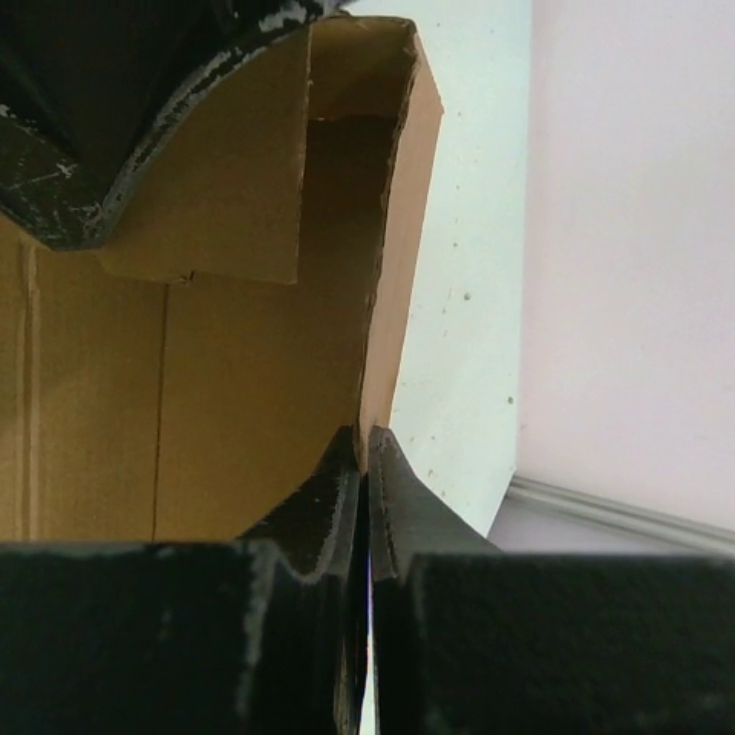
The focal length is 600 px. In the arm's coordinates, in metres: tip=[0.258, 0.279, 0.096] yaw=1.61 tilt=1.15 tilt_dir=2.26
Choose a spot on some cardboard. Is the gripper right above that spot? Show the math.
Cardboard: at (58, 398)
Spot straight below the gripper: (78, 375)
Error right in the picture ≈ -0.008 m
Error up in the picture ≈ -0.007 m
Picture right, in the arm's axes = (cos(yaw), sin(yaw)) = (cos(1.61), sin(1.61)) = (-0.039, 0.999)
Picture up, in the arm's axes = (-sin(yaw), cos(yaw)) = (-0.999, -0.039)
Move = error right × picture right + error up × picture up = -0.008 × (-0.039, 0.999) + (-0.007) × (-0.999, -0.039) = (0.007, -0.008) m
New position = tip + move = (0.258, 0.279) + (0.007, -0.008) = (0.265, 0.271) m
Length of the move = √(0.007² + (-0.008)²) = 0.011 m
Lined up (within 0.02 m)? 0.011 < 0.02, so yes
